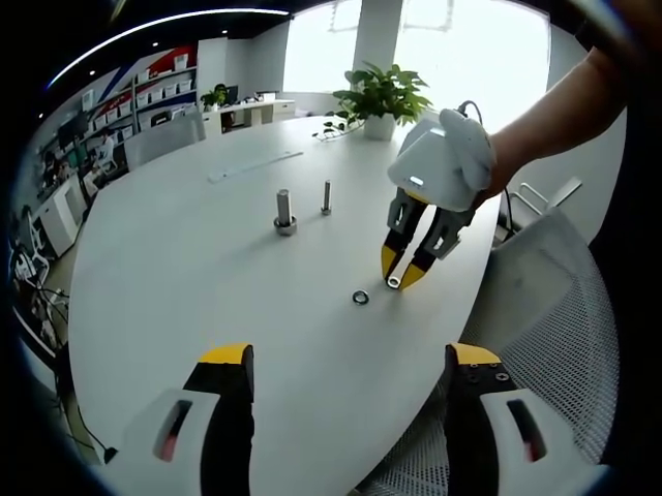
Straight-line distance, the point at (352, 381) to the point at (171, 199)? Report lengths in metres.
approx 0.52 metres

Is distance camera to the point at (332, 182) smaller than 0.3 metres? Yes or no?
No

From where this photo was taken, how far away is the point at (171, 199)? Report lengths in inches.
The camera is 15 inches from the point at (171, 199).

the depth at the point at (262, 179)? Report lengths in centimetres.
Depth: 46 centimetres.

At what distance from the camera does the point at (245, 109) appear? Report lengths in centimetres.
226 centimetres from the camera.

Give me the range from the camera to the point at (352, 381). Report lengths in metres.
Its depth is about 0.18 metres.

